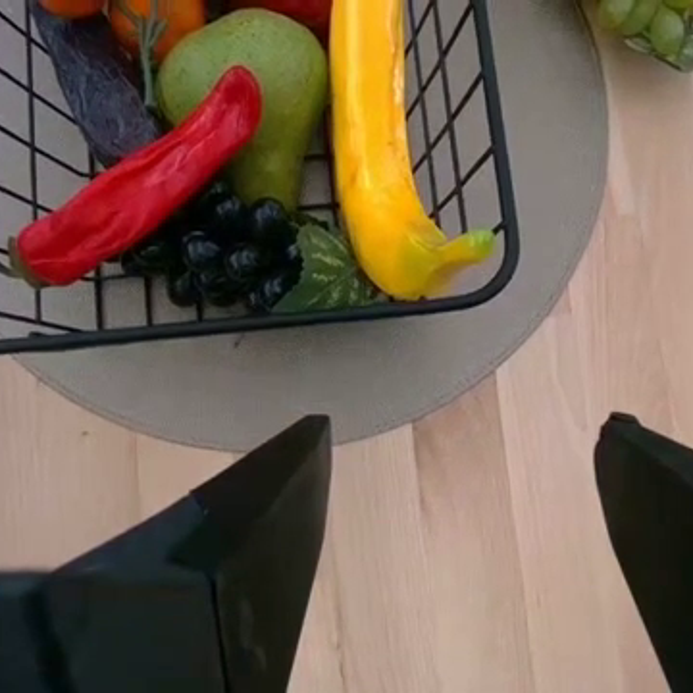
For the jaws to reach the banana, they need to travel 3 centimeters to the left, 4 centimeters up and 18 centimeters forward.
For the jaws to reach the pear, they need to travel 8 centimeters to the left, 7 centimeters up and 21 centimeters forward.
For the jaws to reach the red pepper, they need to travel 12 centimeters to the left, 3 centimeters up and 17 centimeters forward.
